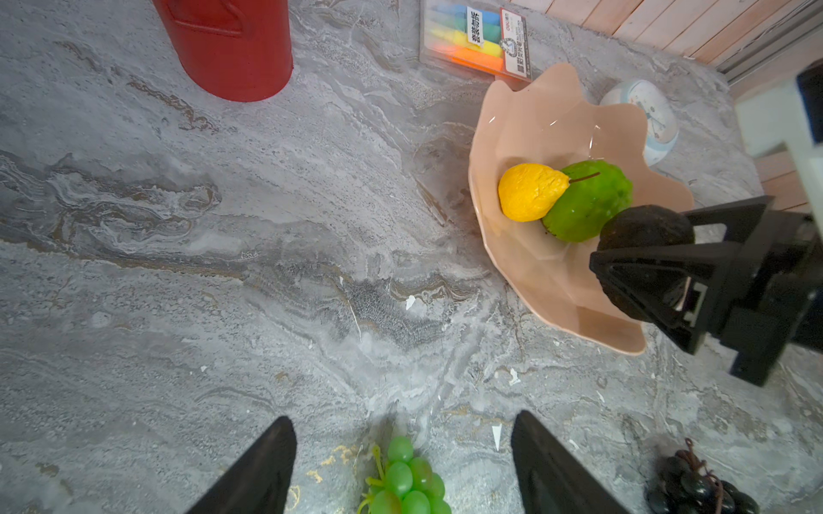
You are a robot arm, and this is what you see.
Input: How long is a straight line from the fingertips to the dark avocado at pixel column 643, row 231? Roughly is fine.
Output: About 22cm from the dark avocado at pixel column 643, row 231.
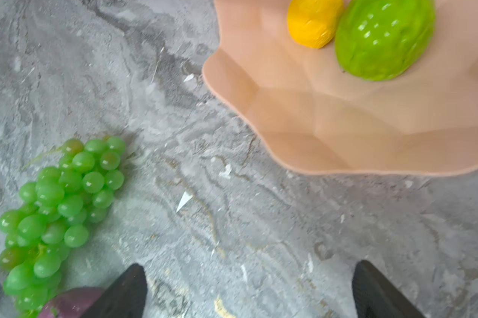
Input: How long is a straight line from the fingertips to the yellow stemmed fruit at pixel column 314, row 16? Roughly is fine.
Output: About 20cm from the yellow stemmed fruit at pixel column 314, row 16.
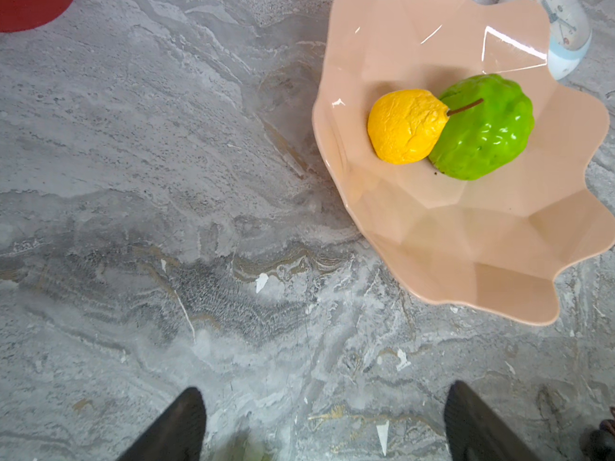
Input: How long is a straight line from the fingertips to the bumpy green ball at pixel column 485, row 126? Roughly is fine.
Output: About 20cm from the bumpy green ball at pixel column 485, row 126.
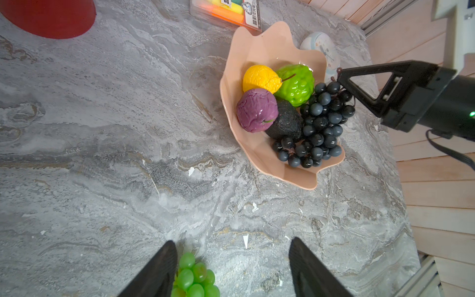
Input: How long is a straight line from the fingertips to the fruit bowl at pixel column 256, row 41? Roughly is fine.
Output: About 28cm from the fruit bowl at pixel column 256, row 41.
